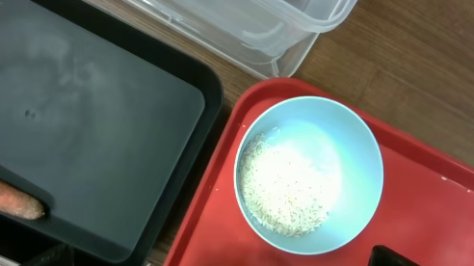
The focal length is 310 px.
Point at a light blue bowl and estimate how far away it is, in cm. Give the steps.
Pixel: (311, 121)
Endpoints: (308, 96), (308, 253)
Apparent span = 253 - 96 = 157 px
Physical span ≈ 12.4 cm
Depth = focal length × physical span / apparent span = 310 × 12.4 / 157 = 24.5 cm
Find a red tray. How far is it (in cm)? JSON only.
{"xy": [452, 218], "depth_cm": 30.3}
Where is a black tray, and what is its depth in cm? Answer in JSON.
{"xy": [75, 112], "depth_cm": 25.5}
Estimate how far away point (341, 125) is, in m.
0.255
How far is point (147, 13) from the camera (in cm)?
26.3
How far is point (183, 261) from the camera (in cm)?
26.8
